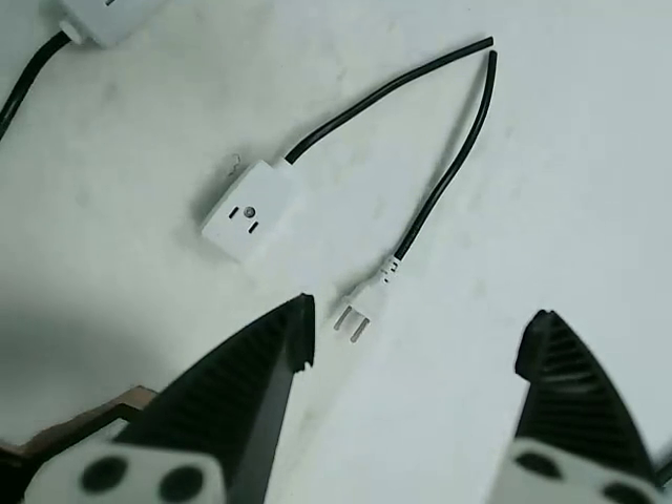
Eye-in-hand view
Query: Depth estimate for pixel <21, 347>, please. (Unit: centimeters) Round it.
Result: 24 centimeters
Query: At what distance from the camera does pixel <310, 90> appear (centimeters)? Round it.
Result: 25 centimeters
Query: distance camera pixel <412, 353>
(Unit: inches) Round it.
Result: 11 inches
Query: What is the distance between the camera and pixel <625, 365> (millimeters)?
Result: 312 millimeters
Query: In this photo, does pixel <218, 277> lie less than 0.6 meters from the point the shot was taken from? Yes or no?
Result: yes
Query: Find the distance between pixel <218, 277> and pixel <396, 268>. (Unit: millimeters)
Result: 97 millimeters
